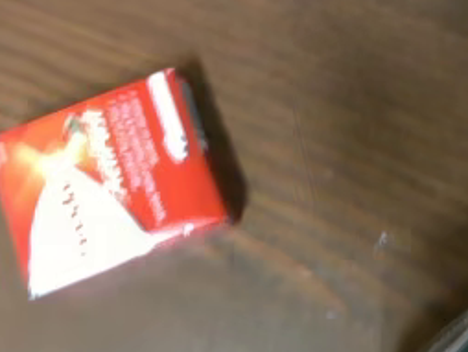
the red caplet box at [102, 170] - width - 89 millimetres.
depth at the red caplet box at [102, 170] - 250 millimetres.
